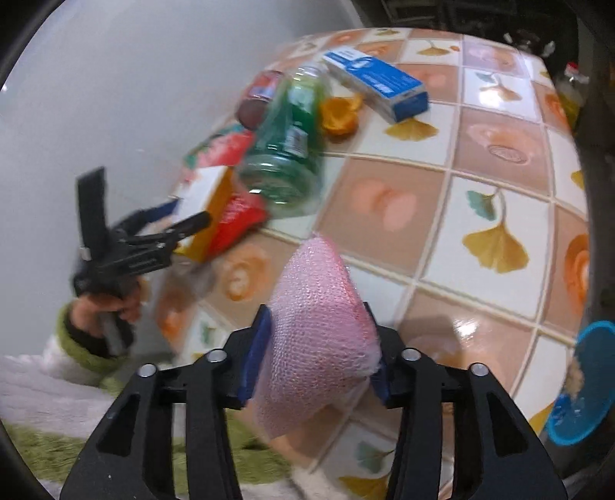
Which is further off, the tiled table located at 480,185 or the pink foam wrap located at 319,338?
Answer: tiled table
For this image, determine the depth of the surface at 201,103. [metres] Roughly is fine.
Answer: 0.39
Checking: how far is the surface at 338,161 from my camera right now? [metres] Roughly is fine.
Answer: 0.22
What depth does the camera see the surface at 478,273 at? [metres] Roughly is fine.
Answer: 0.13
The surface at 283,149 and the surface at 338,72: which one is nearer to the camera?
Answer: surface at 283,149
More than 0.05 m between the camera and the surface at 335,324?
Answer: Yes
